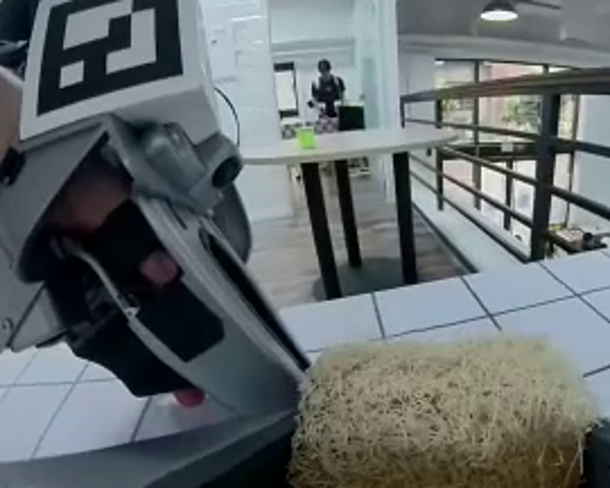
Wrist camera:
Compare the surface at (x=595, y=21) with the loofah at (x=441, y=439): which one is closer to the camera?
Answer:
The closer one is the loofah at (x=441, y=439).
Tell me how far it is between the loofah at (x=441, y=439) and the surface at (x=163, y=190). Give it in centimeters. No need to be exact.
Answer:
Somewhere around 13cm.
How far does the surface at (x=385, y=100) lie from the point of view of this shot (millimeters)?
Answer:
Its depth is about 2936mm.
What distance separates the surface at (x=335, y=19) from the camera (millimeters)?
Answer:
Looks like 4697mm.
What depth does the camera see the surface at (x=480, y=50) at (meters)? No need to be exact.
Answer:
It's 4.92m away.
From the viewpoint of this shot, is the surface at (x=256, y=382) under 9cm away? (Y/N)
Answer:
N
